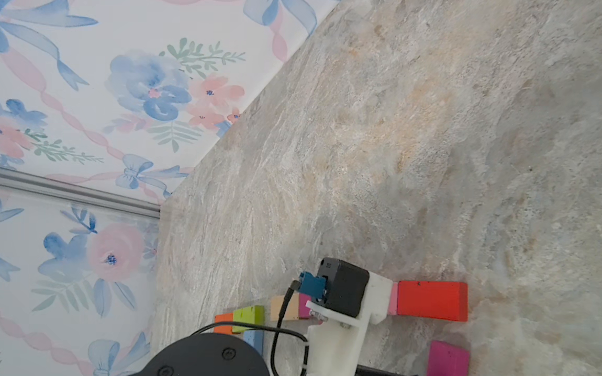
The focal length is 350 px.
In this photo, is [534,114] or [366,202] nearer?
[534,114]

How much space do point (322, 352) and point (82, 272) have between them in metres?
0.84

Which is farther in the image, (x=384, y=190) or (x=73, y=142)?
(x=73, y=142)

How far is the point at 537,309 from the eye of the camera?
0.23 m

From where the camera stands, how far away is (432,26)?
39.2 cm

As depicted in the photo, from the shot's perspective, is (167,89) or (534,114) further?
(167,89)

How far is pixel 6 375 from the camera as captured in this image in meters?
0.72

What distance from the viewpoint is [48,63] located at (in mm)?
661

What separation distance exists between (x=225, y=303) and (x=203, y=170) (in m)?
0.32

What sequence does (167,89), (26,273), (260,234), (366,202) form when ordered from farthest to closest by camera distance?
1. (26,273)
2. (167,89)
3. (260,234)
4. (366,202)

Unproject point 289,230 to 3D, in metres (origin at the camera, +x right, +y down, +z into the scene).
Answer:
(-0.014, 0.059, 0.505)

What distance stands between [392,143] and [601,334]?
251 millimetres

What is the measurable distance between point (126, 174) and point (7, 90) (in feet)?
0.89

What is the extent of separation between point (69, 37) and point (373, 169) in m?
0.53

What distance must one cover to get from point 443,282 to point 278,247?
277mm

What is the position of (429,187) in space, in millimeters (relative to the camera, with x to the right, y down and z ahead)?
(129, 0, 338)

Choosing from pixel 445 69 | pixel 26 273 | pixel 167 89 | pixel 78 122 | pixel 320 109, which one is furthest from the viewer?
pixel 26 273

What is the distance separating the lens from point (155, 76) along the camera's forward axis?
0.69m

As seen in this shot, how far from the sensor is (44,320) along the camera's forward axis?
31.51 inches

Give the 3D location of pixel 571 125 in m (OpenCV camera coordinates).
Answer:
(0.207, -0.045, 0.250)

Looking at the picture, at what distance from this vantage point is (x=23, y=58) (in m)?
0.65

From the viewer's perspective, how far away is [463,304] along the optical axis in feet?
0.89

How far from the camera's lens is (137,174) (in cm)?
92.1
